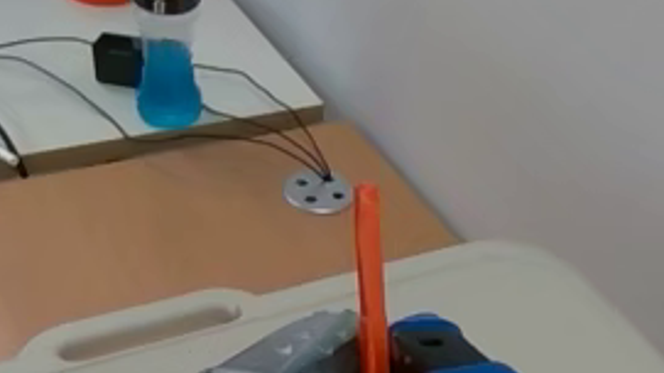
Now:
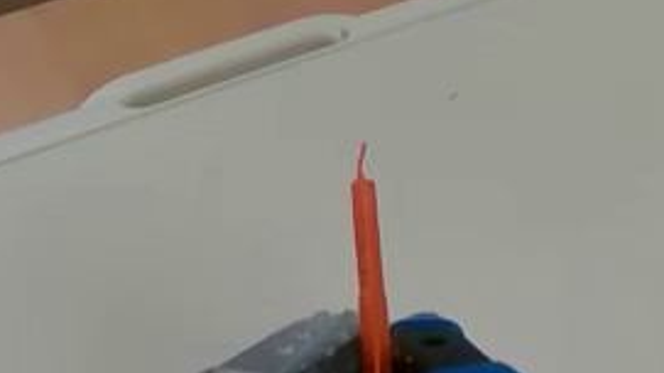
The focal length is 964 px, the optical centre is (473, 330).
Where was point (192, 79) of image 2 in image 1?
[116, 336]
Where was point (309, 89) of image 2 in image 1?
[209, 359]
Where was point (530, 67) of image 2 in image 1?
hidden
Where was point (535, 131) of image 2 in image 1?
out of view
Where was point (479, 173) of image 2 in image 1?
out of view
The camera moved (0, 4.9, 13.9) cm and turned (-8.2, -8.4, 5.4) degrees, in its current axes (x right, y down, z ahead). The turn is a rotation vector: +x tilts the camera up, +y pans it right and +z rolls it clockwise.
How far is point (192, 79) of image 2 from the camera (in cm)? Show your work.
Same point in image 1: (116, 336)
Lens distortion: small
Corrected for the turn = (116, 336) rotated by (8.2, 8.4, -5.4) degrees = (263, 226)
Parallax in y = 226 - 79 = 147 px
Pixels from centre = 226 - 330 = -104 px
Depth = (focal length * move down - pixels from centre * move ahead) / parallax = (964 * 4.9 - (-104) * 13.9) / 147 = (4723.6 - (-1445.6)) / 147 = 6169.2 / 147 = 42.0 cm
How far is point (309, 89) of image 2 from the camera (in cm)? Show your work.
Same point in image 1: (209, 359)
Lens distortion: small
Corrected for the turn = (209, 359) rotated by (8.2, 8.4, -5.4) degrees = (353, 239)
Parallax in y = 239 - 89 = 150 px
Pixels from centre = 239 - 330 = -91 px
Depth = (focal length * move down - pixels from centre * move ahead) / parallax = (964 * 4.9 - (-91) * 13.9) / 150 = (4723.6 - (-1264.9)) / 150 = 5988.5 / 150 = 39.9 cm
